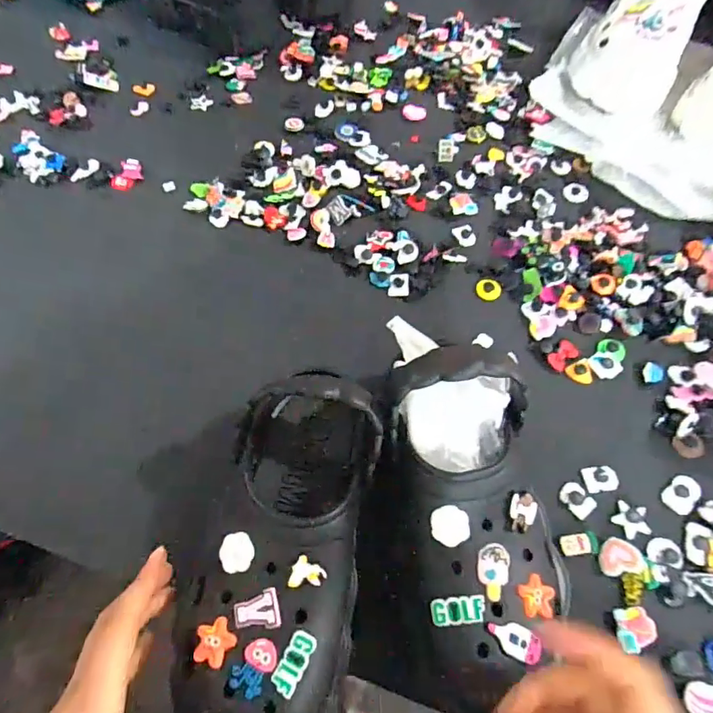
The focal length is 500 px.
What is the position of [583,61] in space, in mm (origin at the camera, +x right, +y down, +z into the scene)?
(282, -368, 621)

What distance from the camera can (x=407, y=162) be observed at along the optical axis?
1.939 ft

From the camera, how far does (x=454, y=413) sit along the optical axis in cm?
33.6

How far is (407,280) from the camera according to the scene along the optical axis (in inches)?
19.66

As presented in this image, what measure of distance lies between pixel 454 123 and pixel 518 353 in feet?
1.107

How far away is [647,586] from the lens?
36.3 centimetres

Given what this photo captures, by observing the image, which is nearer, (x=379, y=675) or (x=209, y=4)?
(x=379, y=675)

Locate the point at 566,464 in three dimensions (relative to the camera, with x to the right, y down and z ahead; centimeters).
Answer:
(17.6, 9.0, 41.6)

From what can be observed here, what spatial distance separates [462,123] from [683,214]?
0.277m

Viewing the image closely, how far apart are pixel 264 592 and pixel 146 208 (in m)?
0.438

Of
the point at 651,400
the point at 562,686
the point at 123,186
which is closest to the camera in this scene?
the point at 562,686

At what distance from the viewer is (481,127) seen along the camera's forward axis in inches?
24.41

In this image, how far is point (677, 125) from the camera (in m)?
0.612

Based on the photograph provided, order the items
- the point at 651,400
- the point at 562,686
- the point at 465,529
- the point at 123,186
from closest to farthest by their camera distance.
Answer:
the point at 562,686
the point at 465,529
the point at 651,400
the point at 123,186

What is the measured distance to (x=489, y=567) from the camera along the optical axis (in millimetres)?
298

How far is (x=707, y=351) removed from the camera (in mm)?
460

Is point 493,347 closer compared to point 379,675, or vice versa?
point 379,675

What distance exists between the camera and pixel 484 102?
64.8 cm

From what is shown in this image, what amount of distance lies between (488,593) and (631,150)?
549 mm

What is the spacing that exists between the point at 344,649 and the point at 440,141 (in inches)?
21.15

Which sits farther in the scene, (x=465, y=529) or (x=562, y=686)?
(x=465, y=529)

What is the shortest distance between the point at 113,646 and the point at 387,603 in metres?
0.160

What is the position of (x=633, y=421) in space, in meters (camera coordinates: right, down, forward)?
(0.241, 0.057, 0.434)
